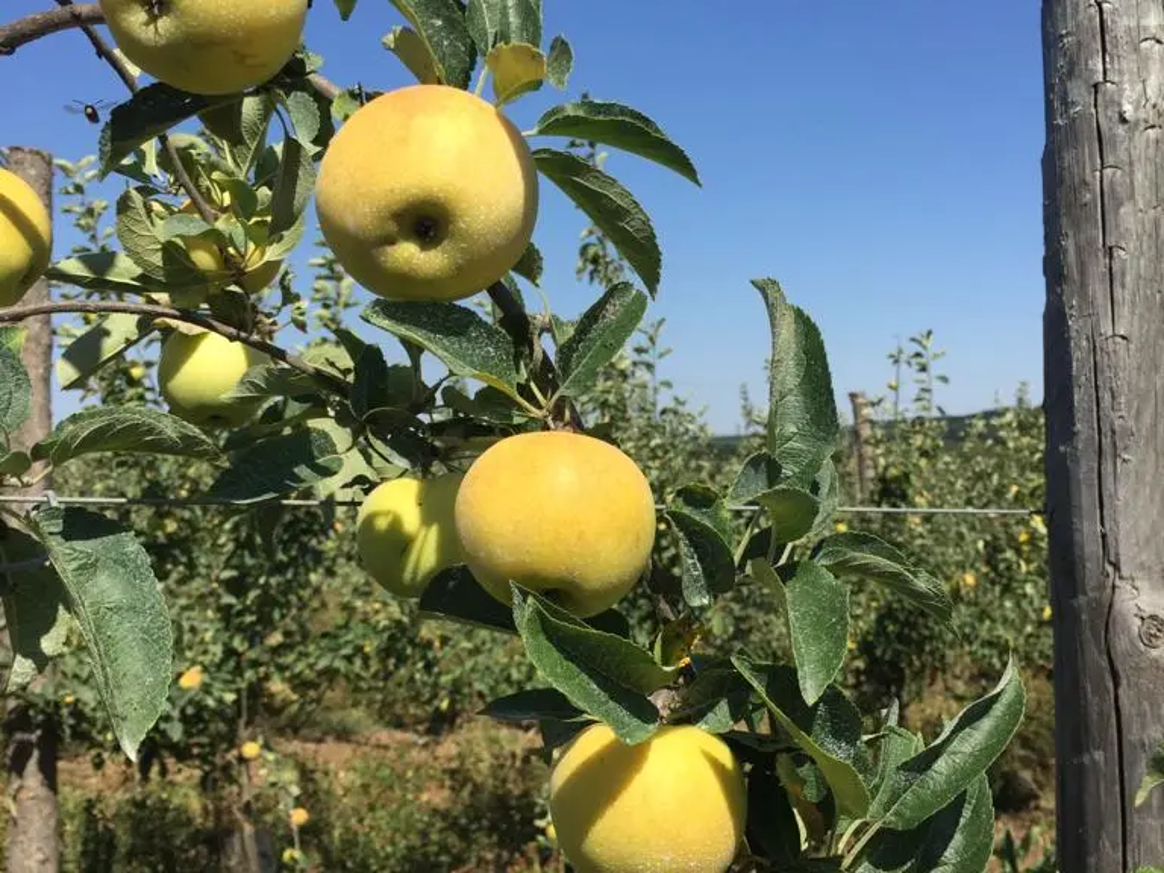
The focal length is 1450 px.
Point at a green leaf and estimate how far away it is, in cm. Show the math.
Location: (112, 616)
Edges: (76, 510), (137, 755)
Span in the image = √((137 - 76)² + (755 - 510)²) = 252 px
Real span ≈ 8.7 cm
Depth = focal length · real span / span in the image = 1450 · 8.7 / 252 = 50.1 cm
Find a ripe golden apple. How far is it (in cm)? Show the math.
Location: (428, 194)
Edges: (317, 212), (537, 176)
Span in the image = √((537 - 317)² + (212 - 176)²) = 223 px
Real span ≈ 7.4 cm
Depth = focal length · real span / span in the image = 1450 · 7.4 / 223 = 48.1 cm
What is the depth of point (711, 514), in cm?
50.9
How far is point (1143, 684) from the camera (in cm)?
71.5
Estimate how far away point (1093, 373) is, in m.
0.735
